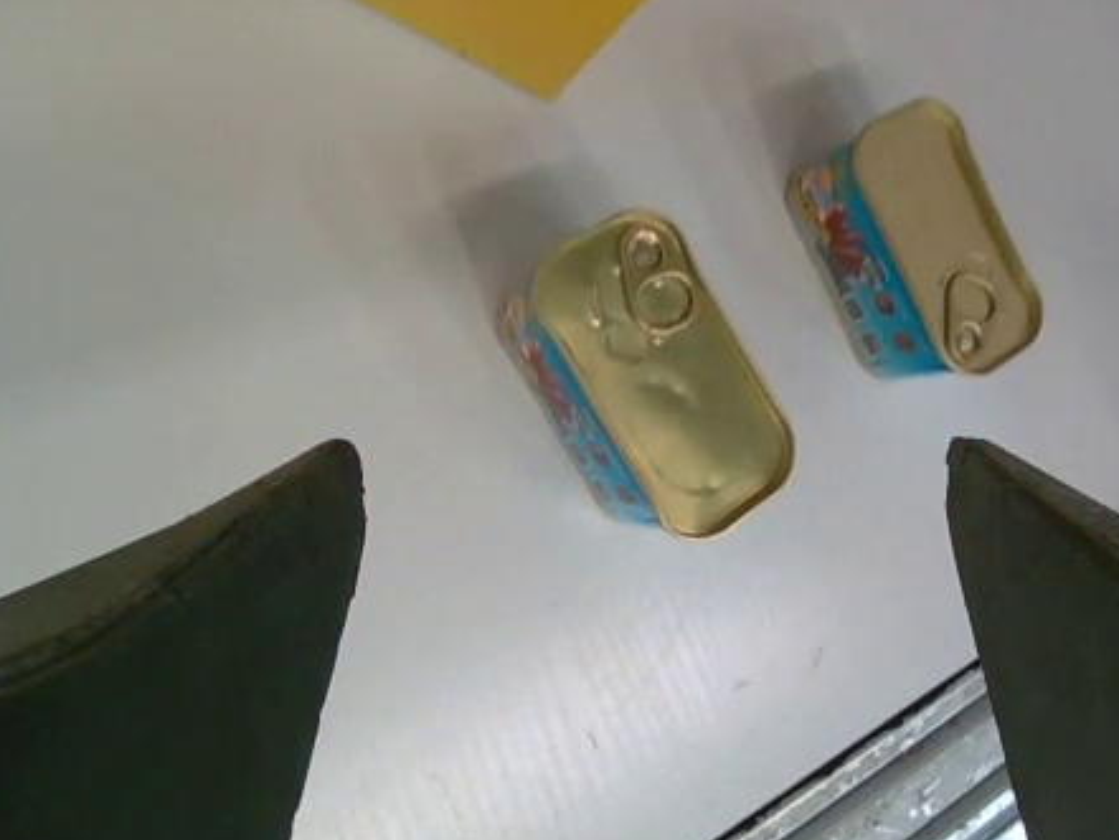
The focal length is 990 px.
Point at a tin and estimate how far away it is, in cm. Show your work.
Pixel: (645, 381)
Opposite edges: (566, 242), (727, 527)
Span in pixels = sqrt((727 - 566)^2 + (527 - 242)^2) = 327 px
Actual span ≈ 10.0 cm
Distance = focal length * actual span / span in pixels = 990 * 10.0 / 327 = 30.3 cm
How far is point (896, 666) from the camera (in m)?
0.386
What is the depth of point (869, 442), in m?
0.393
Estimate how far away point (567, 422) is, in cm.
31.9
